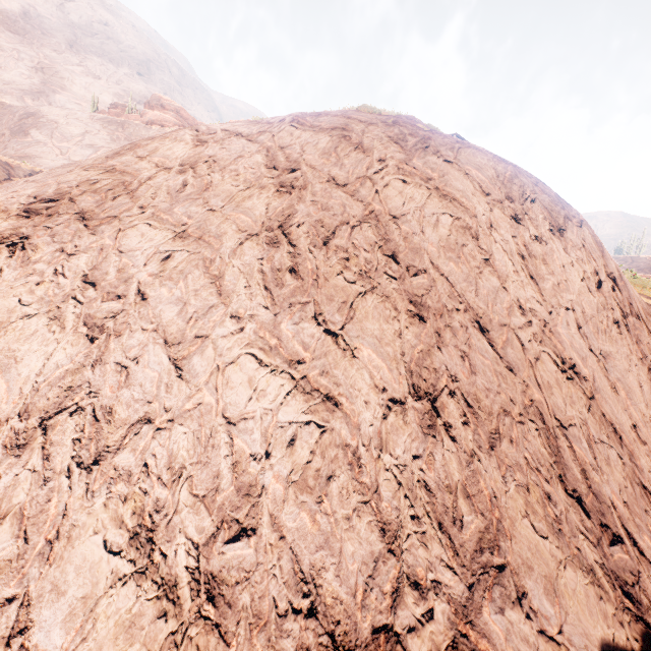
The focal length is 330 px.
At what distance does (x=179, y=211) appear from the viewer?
587 centimetres

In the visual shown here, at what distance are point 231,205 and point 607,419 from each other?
273 inches

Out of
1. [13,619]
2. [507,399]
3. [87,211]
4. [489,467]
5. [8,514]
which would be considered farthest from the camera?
[87,211]

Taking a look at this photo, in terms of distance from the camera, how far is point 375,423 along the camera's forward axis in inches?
150

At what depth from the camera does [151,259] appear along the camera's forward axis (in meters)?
5.00

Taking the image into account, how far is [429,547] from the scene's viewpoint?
321cm

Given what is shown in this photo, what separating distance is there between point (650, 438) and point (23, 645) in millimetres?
7621

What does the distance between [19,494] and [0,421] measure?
86 cm

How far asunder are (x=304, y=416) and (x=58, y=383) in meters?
2.77

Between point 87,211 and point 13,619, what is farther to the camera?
point 87,211

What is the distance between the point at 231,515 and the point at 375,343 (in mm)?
2573

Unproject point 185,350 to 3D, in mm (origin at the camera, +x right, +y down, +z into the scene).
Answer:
(-1744, 311, 4059)

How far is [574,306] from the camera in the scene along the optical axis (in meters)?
5.41

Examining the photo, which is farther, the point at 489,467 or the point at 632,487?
the point at 632,487

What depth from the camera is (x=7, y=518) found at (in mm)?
2832

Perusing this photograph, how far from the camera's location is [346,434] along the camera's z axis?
369 centimetres

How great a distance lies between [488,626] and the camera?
293 centimetres

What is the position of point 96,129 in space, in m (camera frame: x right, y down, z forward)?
(-28.85, -24.63, 40.94)

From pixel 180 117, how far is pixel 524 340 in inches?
2364

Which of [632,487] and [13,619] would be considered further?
[632,487]

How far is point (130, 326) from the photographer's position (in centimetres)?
421

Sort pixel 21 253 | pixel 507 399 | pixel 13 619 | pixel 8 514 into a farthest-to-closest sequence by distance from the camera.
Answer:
pixel 21 253 > pixel 507 399 > pixel 8 514 > pixel 13 619

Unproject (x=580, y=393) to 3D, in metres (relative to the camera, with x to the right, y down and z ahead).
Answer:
(3.69, 0.98, 4.71)
